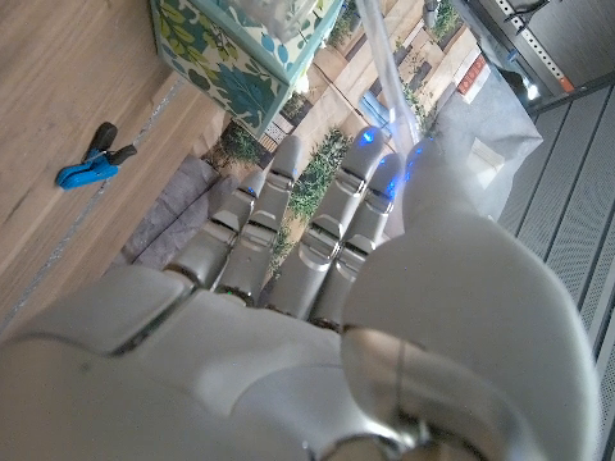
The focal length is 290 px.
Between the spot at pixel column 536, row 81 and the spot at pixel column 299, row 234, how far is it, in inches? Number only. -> 84.4
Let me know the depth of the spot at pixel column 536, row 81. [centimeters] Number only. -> 192.1
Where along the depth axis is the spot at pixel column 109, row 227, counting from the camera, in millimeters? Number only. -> 452
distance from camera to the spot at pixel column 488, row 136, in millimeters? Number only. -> 930
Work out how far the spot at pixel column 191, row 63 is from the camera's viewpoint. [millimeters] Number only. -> 280
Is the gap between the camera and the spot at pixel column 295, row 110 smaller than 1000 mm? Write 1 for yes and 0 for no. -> 1
